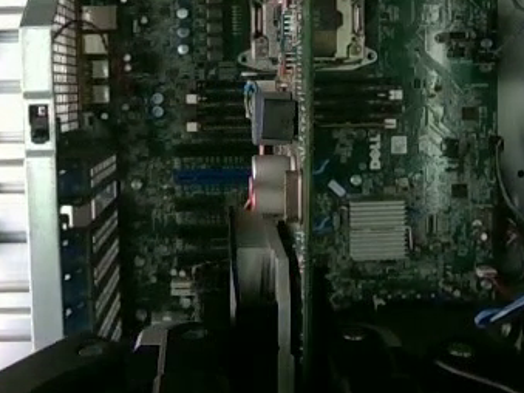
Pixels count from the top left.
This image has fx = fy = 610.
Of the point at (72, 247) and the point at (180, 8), the point at (180, 8) is lower.
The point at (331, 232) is 1.5 centimeters above the table.
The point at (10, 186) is 0.0 centimeters above the table.
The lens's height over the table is 47.3 centimeters.
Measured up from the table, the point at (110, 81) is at 2.4 centimeters.
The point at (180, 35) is 2.3 centimeters above the table.
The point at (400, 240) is 1.8 centimeters above the table.
